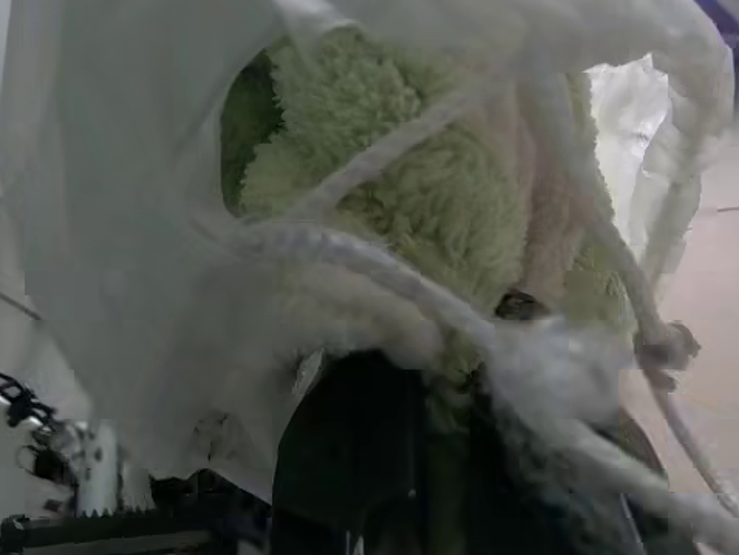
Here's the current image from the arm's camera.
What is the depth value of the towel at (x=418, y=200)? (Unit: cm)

About 7.3 centimetres.

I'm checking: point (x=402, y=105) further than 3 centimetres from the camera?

Yes.

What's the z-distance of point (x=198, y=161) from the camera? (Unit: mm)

About 85 millimetres.

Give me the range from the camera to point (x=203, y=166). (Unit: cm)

About 8.5 centimetres.

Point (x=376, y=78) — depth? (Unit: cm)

About 7.4 centimetres.

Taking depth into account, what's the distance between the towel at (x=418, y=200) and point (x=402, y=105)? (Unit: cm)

About 1.2 centimetres.

